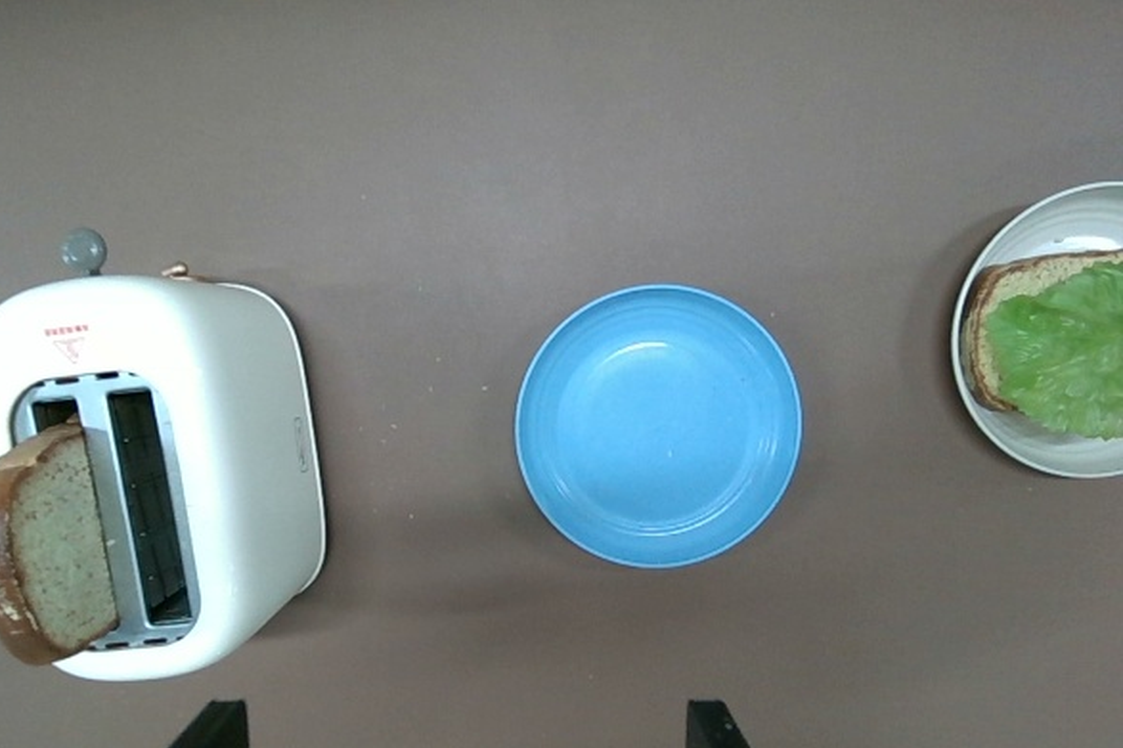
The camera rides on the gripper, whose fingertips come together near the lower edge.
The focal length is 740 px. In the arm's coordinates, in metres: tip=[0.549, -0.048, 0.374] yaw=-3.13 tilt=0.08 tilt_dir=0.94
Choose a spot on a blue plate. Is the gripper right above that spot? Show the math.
Blue plate: at (657, 416)
Where the gripper would land: (528, 442)
Error right in the picture ~ 0.092 m
Error up in the picture ~ 0.016 m
Picture right, in the arm's axes = (cos(yaw), sin(yaw)) = (cos(-3.13), sin(-3.13)) = (-1.000, -0.012)
Picture up, in the arm's axes = (-sin(yaw), cos(yaw)) = (0.012, -1.000)
Move = error right * picture right + error up * picture up = 0.092 * (-1.000, -0.012) + 0.016 * (0.012, -1.000) = (-0.092, -0.017) m
New position = tip + move = (0.549, -0.048) + (-0.092, -0.017) = (0.457, -0.065) m
Length of the move = sqrt((-0.092)**2 + (-0.017)**2) = 0.094 m
Lined up (within 0.02 m)? 0.094 >= 0.02, so no
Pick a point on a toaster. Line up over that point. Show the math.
Toaster: at (176, 368)
Where the gripper would land: (528, 442)
Error right in the picture ~ -0.178 m
Error up in the picture ~ 0.066 m
Picture right, in the arm's axes = (cos(yaw), sin(yaw)) = (cos(-3.13), sin(-3.13)) = (-1.000, -0.012)
Picture up, in the arm's axes = (-sin(yaw), cos(yaw)) = (0.012, -1.000)
Move = error right * picture right + error up * picture up = -0.178 * (-1.000, -0.012) + 0.066 * (0.012, -1.000) = (0.179, -0.064) m
New position = tip + move = (0.549, -0.048) + (0.179, -0.064) = (0.728, -0.112) m
Length of the move = sqrt(0.179**2 + (-0.064)**2) = 0.190 m
Lined up to begin with (within 0.02 m)? 0.190 >= 0.02, so no
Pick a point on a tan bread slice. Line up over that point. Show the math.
Tan bread slice: at (37, 550)
Where the gripper would land: (528, 442)
Error right in the picture ~ -0.223 m
Error up in the picture ~ -0.014 m
Picture right, in the arm's axes = (cos(yaw), sin(yaw)) = (cos(-3.13), sin(-3.13)) = (-1.000, -0.012)
Picture up, in the arm's axes = (-sin(yaw), cos(yaw)) = (0.012, -1.000)
Move = error right * picture right + error up * picture up = -0.223 * (-1.000, -0.012) + (-0.014) * (0.012, -1.000) = (0.223, 0.017) m
New position = tip + move = (0.549, -0.048) + (0.223, 0.017) = (0.772, -0.031) m
Length of the move = sqrt(0.223**2 + 0.017**2) = 0.224 m
Lined up to begin with (within 0.02 m)? 0.224 >= 0.02, so no
